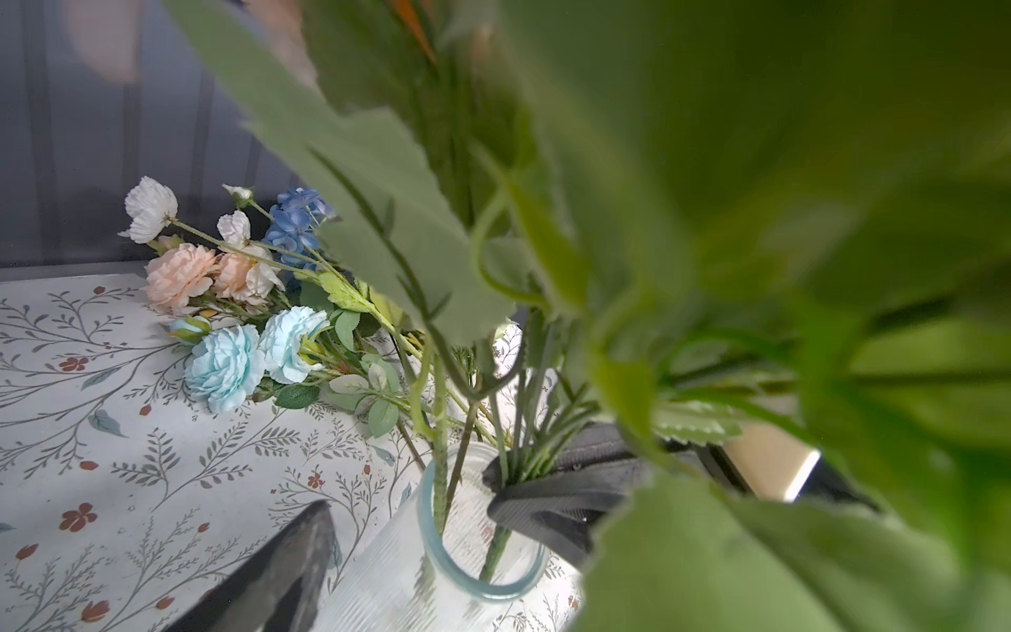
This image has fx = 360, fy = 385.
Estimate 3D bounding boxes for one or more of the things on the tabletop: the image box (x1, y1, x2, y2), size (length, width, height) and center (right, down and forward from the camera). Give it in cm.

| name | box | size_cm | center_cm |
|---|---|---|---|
| light blue artificial flower | [184, 324, 266, 414] | [5.2, 4.8, 6.0] | [-25.6, 5.2, 32.2] |
| light blue artificial flower | [260, 306, 328, 384] | [5.8, 5.1, 7.0] | [-22.5, 3.6, 37.0] |

